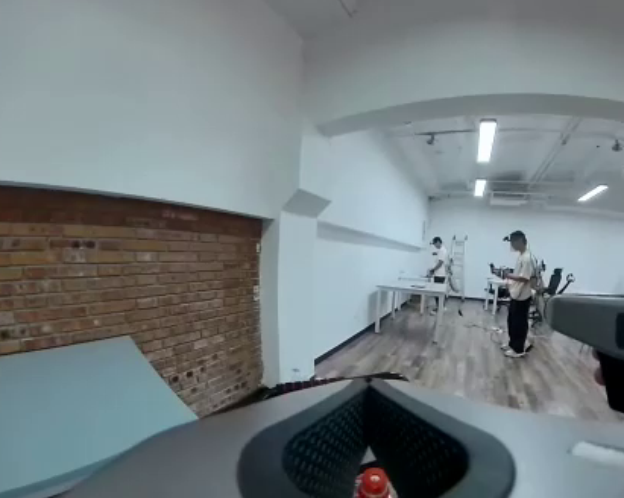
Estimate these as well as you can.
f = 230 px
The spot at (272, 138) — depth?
The depth is 5.0 feet.
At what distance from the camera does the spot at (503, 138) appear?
Depth: 9.3 feet.
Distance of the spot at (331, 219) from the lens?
Around 7.4 feet.
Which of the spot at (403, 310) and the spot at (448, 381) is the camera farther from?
It would be the spot at (403, 310).
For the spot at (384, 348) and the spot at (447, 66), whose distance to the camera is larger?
That would be the spot at (384, 348).
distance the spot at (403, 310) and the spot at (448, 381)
That's roughly 9.4 feet.
